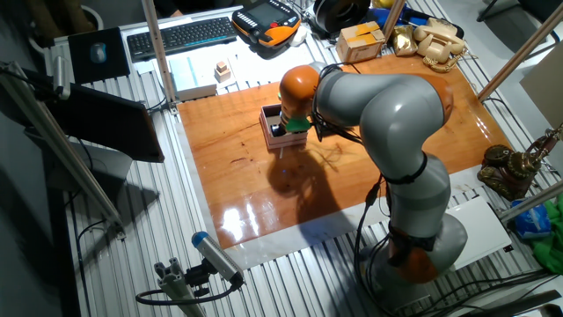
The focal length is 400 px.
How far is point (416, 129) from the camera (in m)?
0.781
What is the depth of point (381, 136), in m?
0.784
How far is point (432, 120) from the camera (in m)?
0.791
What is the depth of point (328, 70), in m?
1.129
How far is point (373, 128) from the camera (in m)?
0.791
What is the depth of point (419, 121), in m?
0.778
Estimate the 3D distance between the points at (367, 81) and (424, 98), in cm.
17.0
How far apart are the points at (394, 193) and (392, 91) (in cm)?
24.1
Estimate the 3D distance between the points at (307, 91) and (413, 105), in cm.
36.8
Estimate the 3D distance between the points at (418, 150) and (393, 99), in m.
0.117
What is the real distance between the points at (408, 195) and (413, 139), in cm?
15.6
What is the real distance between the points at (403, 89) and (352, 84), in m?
0.151
